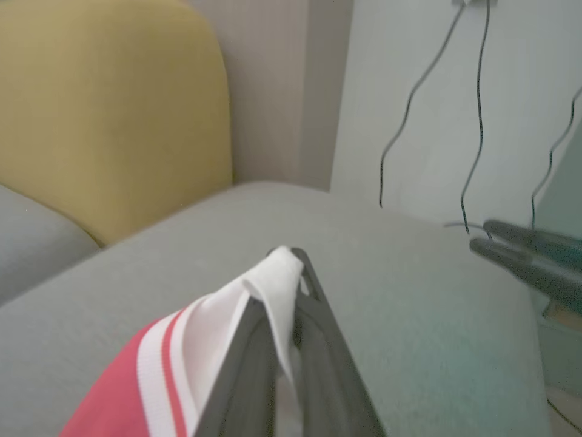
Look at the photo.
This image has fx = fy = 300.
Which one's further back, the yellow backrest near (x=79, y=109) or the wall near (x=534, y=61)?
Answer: I'd go with the wall.
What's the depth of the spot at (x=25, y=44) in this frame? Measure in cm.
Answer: About 42.2 cm.
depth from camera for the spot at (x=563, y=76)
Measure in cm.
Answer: Estimated at 57.2 cm.
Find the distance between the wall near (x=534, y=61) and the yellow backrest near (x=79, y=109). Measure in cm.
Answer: It comes to 81.8 cm.
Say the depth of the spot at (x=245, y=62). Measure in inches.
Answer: Approximately 24.1 in.
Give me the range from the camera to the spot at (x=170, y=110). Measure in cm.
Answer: It's roughly 50.4 cm from the lens.
